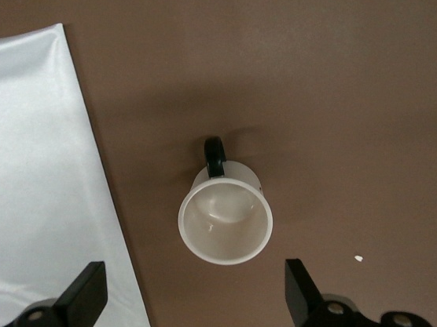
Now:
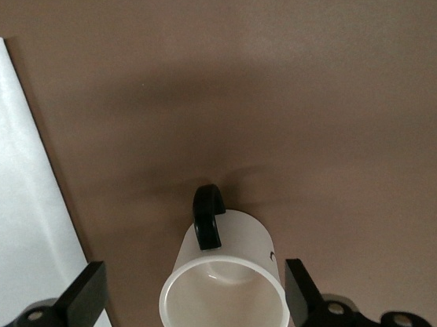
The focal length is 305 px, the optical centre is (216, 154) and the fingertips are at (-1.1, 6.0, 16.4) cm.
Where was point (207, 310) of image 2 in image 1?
[211, 236]
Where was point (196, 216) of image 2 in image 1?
[207, 154]
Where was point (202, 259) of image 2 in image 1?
[212, 181]
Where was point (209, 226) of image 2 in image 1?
[217, 160]
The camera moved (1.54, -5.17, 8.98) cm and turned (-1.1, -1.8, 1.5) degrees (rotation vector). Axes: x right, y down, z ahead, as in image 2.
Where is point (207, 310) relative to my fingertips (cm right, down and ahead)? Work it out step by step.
Same point in image 1: (211, 236)
Lens distortion: small
With the camera's turn undone = (211, 236) rotated by (1.1, 1.8, -1.5) degrees = (223, 230)
Disparity in y = 230 - 310 = -80 px
Pixels from centre = 230 - 154 = 76 px
Depth = (focal length * move down - pixels from centre * move ahead) / disparity = (305 * (-5.17) - 76 * 8.98) / (-80) = (-1576.85 - 682.48) / (-80) = -2259.33 / (-80) = 28.2 cm
Right of the camera: about -0.8 cm
Down from the camera: about 14.7 cm
From the fingertips = (right, down, depth) - fingertips = (-0.8, 14.7, 28.2) - (-1.1, 6.0, 16.4) = (0.3, 8.7, 11.8) cm
Is that point where the fingertips would close? no
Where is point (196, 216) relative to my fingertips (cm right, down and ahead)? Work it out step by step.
Same point in image 1: (207, 154)
Lens distortion: small
With the camera's turn undone = (207, 154) rotated by (1.1, 1.8, -1.5) degrees = (217, 148)
Disparity in y = 148 - 216 = -68 px
Pixels from centre = 148 - 154 = -6 px
Depth = (focal length * move down - pixels from centre * move ahead) / disparity = (305 * (-5.17) - (-6) * 8.98) / (-68) = (-1576.85 - (-53.88)) / (-68) = -1522.97 / (-68) = 22.4 cm
Right of the camera = (x - centre x) * depth / focal length = (196 - 216) * 22.4 / 305 = -1.5 cm
Down from the camera = (y - centre y) * depth / focal length = (216 - 154) * 22.4 / 305 = 4.6 cm
From the fingertips = (right, down, depth) - fingertips = (-1.5, 4.6, 22.4) - (-1.1, 6.0, 16.4) = (-0.4, -1.4, 6.0) cm
Is that point where the fingertips would close? no
